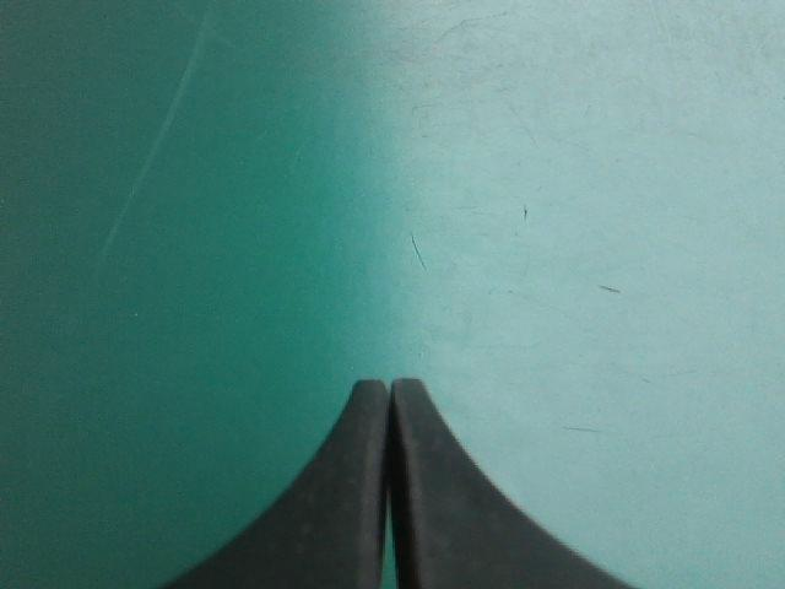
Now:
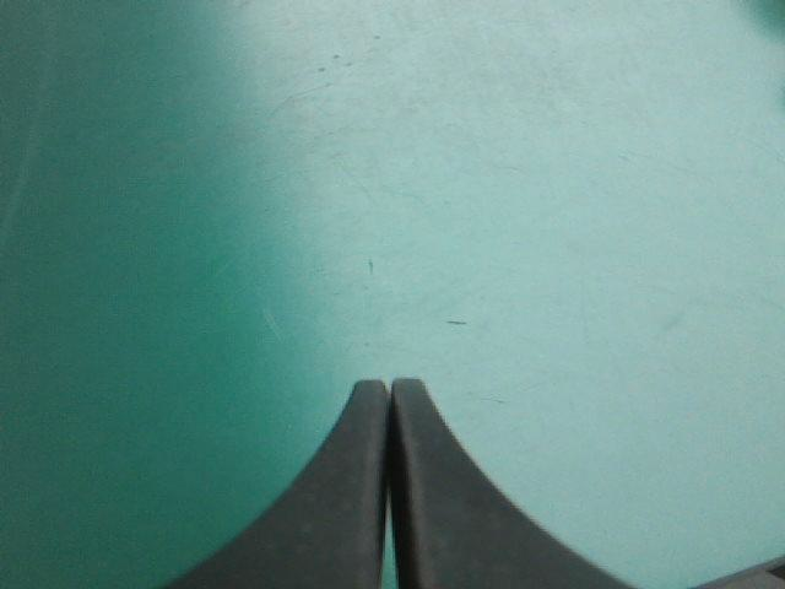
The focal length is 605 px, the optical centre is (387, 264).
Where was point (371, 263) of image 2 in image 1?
[525, 210]
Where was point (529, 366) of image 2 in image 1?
[683, 350]
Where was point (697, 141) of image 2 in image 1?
out of view
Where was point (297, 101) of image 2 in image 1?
[469, 26]
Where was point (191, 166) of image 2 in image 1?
[353, 77]
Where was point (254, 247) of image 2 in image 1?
[406, 171]
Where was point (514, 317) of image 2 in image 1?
[674, 295]
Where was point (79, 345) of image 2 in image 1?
[226, 237]
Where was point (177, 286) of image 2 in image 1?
[325, 197]
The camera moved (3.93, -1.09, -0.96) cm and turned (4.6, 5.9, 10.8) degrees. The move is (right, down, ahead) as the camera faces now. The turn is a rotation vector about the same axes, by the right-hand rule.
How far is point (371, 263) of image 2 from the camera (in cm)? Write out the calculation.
In image 1: (525, 210)
Lens distortion: small
Corrected for the turn = (525, 210) rotated by (-4.6, -5.9, -10.8) degrees = (453, 240)
Disparity in x = 453 - 371 = 82 px
Pixels from centre = 453 - 387 = 66 px
Depth = (focal length × move right - pixels from centre × move ahead) / disparity = (605 × 3.93 - 66 × (-0.96)) / 82 = (2377.65 - (-63.36)) / 82 = 2441.01 / 82 = 29.8 cm
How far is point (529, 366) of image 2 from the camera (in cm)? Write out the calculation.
In image 1: (683, 350)
Lens distortion: small
Corrected for the turn = (683, 350) rotated by (-4.6, -5.9, -10.8) degrees = (627, 345)
Disparity in x = 627 - 529 = 98 px
Pixels from centre = 627 - 387 = 240 px
Depth = (focal length × move right - pixels from centre × move ahead) / disparity = (605 × 3.93 - 240 × (-0.96)) / 98 = (2377.65 - (-230.4)) / 98 = 2608.05 / 98 = 26.6 cm
